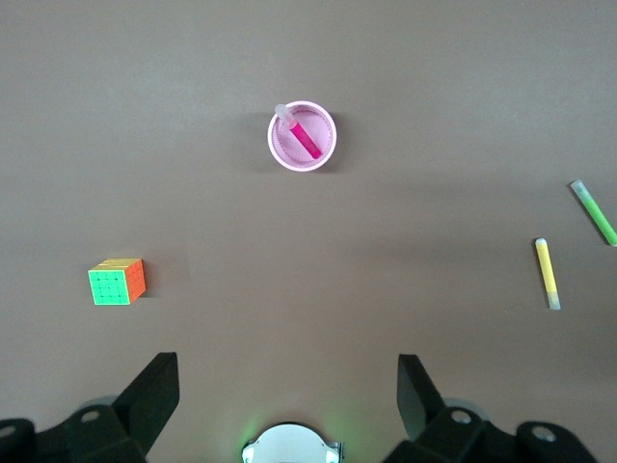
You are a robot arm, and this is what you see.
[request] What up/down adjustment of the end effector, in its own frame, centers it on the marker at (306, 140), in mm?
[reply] 164 millimeters up
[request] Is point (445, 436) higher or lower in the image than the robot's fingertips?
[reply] lower
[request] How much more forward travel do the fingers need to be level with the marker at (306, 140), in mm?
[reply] 379 millimeters
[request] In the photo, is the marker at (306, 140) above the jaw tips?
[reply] yes
